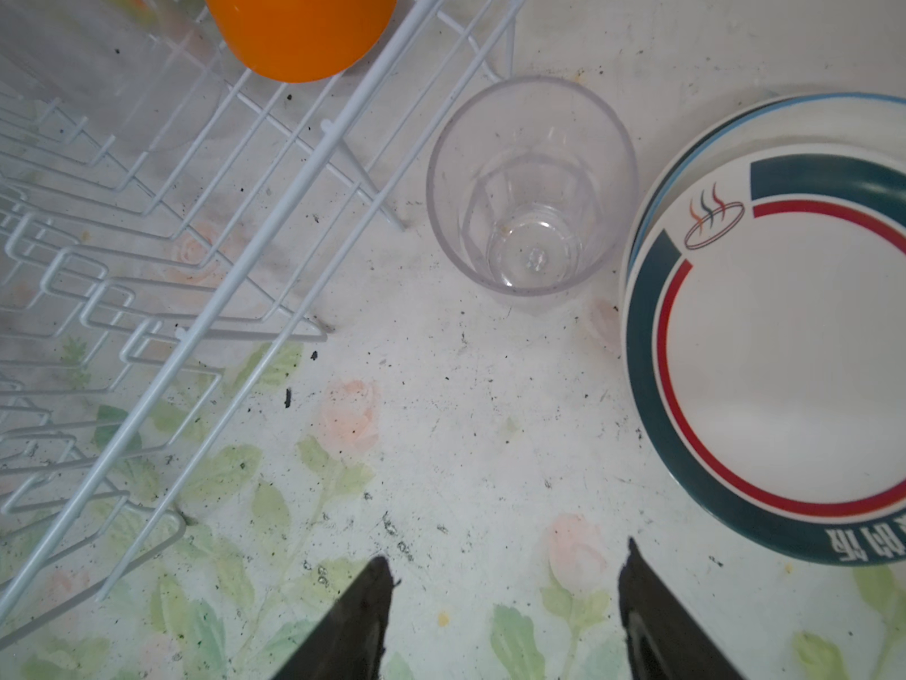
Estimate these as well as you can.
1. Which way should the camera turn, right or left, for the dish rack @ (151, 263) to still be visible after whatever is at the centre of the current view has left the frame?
left
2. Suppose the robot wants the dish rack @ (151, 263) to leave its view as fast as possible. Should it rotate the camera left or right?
right
